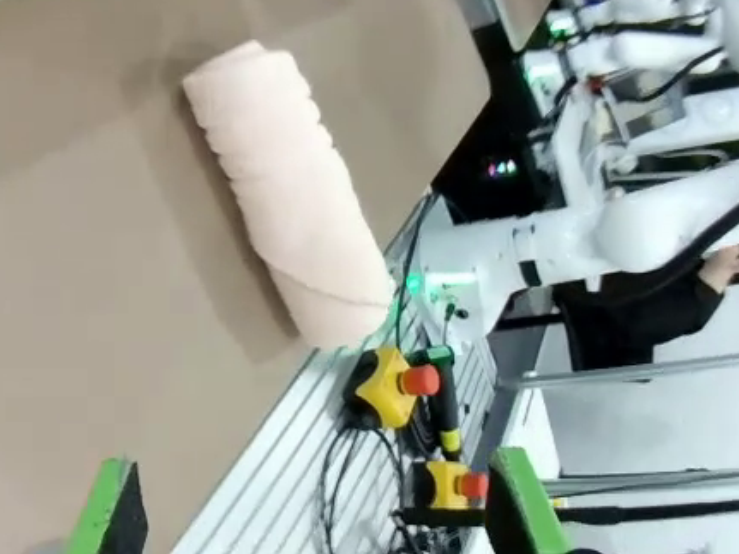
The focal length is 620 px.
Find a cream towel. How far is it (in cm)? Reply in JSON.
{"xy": [290, 192], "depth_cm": 39.2}
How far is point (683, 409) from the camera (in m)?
2.493
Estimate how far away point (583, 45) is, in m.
1.687
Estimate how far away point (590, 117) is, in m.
2.298
